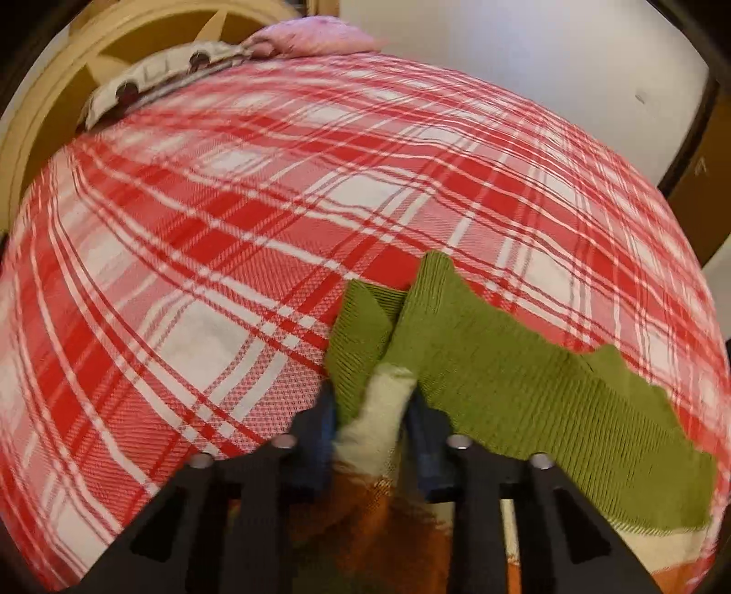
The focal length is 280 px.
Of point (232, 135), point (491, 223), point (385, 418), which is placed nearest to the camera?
point (385, 418)

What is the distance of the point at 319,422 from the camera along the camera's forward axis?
0.287 ft

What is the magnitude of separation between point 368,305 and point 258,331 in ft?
0.203

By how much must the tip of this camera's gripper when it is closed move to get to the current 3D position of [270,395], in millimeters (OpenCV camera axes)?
(-48, 4, -1)

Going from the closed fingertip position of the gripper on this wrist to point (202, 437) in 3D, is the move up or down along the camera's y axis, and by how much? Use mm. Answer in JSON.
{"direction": "down", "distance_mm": 25}

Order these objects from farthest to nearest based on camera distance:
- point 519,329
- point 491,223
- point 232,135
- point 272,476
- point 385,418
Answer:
point 232,135
point 491,223
point 519,329
point 385,418
point 272,476

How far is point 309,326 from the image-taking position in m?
0.151

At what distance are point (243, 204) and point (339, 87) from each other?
1.370ft

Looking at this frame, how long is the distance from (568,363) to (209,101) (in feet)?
2.248

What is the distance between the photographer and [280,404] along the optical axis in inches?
4.99

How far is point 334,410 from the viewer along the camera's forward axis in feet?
0.327

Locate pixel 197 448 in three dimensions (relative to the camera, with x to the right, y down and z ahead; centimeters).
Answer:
(-8.2, 6.7, 10.8)

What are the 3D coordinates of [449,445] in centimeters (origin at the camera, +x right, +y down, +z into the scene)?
(2.5, 3.9, 7.4)

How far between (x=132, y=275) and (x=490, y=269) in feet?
0.885

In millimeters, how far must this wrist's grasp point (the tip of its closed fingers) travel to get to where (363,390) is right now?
21

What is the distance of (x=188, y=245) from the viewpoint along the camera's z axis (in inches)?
7.01

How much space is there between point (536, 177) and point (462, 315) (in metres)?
0.291

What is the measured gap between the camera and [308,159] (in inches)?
9.87

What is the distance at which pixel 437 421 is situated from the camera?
8.9cm

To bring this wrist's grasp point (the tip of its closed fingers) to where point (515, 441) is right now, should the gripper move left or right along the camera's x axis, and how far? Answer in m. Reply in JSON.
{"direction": "right", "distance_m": 0.068}

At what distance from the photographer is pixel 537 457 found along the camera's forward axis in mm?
64

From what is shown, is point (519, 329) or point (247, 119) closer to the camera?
point (519, 329)

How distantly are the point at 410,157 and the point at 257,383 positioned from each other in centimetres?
26.2

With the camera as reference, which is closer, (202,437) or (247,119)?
(202,437)

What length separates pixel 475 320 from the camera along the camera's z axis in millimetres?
145

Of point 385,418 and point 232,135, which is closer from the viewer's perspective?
point 385,418

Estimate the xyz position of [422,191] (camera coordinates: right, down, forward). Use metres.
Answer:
(0.051, -0.107, 0.231)
